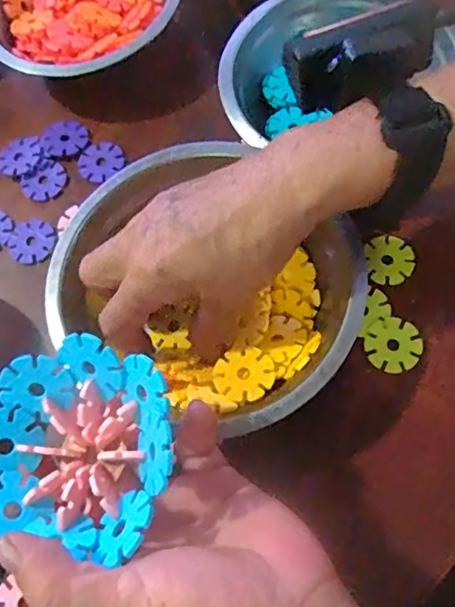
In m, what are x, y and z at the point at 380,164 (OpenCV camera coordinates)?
(0.066, -0.060, 0.243)

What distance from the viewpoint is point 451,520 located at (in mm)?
284

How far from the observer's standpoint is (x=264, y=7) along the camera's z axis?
37.1 cm

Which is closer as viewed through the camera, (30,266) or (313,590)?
(313,590)

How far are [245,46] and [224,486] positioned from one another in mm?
278

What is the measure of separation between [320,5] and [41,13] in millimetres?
198

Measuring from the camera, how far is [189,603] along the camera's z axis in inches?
7.18

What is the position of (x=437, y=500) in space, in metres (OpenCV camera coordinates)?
(0.109, 0.102, 0.289)

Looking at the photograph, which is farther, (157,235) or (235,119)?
(235,119)

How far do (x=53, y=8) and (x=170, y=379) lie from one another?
0.963 feet

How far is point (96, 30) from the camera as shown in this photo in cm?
40.1

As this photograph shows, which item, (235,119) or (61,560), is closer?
(61,560)

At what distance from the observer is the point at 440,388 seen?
30.8 cm

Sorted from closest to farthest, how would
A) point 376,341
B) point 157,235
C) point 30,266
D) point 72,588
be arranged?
point 72,588
point 157,235
point 376,341
point 30,266

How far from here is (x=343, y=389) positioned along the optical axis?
0.312m

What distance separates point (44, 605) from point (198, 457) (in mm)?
89

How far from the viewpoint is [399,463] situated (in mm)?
297

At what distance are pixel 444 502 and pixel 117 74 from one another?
0.350 meters

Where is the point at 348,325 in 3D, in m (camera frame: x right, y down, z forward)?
(0.061, 0.011, 0.281)

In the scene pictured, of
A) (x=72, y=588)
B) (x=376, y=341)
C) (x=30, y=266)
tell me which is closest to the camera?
(x=72, y=588)

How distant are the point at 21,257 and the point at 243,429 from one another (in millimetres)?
195

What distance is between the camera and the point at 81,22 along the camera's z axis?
399 mm

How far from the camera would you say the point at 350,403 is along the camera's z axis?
0.310 m
